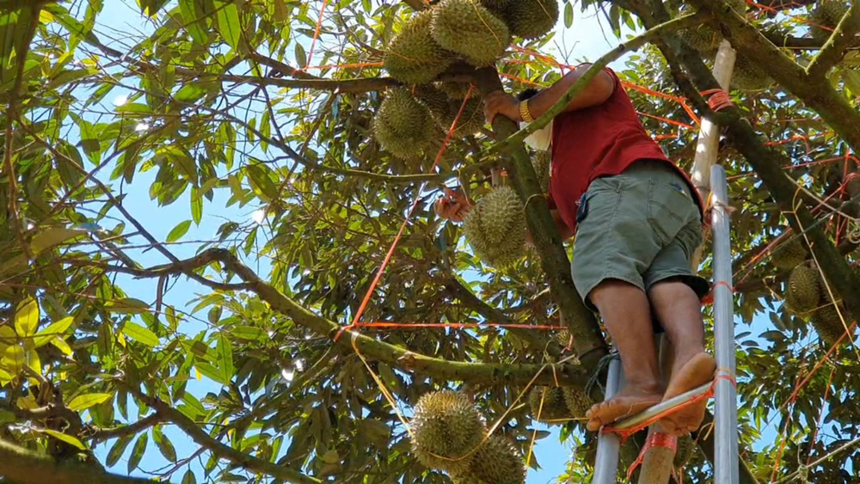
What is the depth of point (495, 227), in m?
2.96
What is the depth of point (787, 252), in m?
3.90
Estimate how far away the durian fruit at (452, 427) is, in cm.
272.5
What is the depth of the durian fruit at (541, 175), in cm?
349.8
